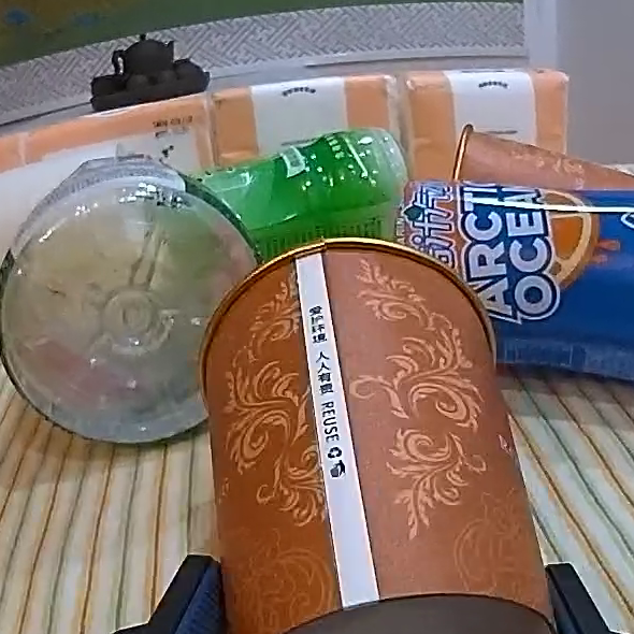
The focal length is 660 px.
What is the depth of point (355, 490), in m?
0.101
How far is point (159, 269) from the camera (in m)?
0.177
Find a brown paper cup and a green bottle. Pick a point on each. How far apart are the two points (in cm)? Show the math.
Brown paper cup: at (385, 586), depth ≈ 9.0 cm
Green bottle: at (336, 184), depth ≈ 28.3 cm
Offset across the image ≈ 12.2 cm
Depth offset = 28.3 − 9.0 = 19.3 cm
Straight-line distance = √(offset across the image² + depth offset²) = √(12.2² + 19.3²) = 22.8 cm
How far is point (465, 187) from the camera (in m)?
0.207
